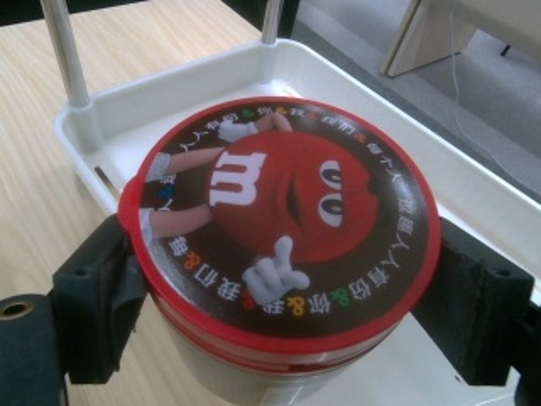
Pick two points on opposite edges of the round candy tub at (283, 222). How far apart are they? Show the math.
Real span: about 6.6 cm
Opposite edges: (220, 105), (351, 361)
Span in the image = sqrt((351 - 220)^2 + (361 - 105)^2) = 288 px
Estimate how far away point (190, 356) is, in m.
0.08
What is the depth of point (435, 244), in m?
0.08
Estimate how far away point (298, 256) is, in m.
0.07
